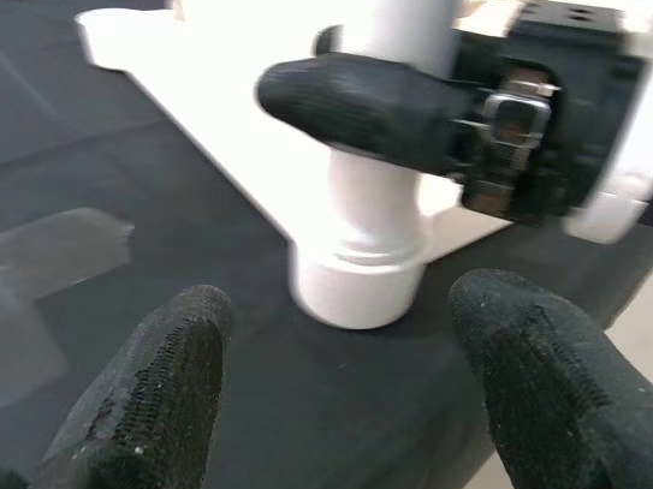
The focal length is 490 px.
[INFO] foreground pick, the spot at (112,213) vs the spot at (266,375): the spot at (266,375)
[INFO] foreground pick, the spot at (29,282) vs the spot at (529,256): the spot at (29,282)
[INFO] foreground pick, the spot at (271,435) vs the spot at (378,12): the spot at (378,12)
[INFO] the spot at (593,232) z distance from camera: 126 mm
